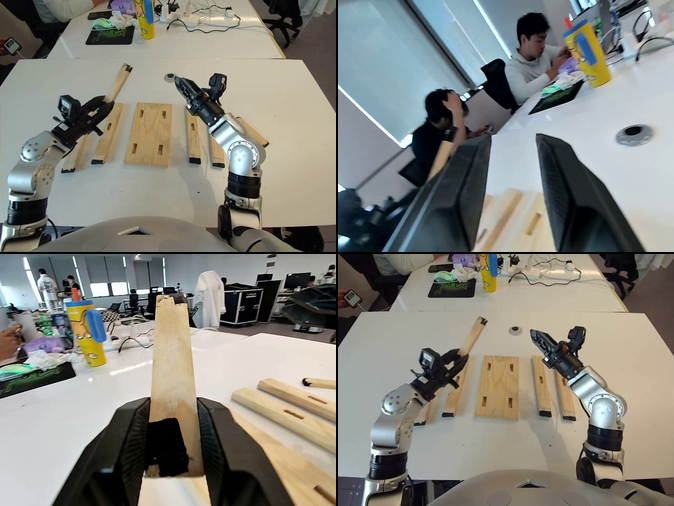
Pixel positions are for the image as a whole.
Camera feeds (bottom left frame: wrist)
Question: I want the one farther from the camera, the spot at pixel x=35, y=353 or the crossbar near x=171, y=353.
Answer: spot at pixel x=35, y=353

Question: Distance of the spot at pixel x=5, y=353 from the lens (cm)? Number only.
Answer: 72.8

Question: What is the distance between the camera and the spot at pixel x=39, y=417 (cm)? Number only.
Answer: 34.8

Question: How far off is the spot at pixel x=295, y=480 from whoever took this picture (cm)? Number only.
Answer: 17.6

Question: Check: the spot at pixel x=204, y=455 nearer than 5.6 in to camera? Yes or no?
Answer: yes

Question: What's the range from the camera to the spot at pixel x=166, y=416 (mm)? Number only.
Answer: 89

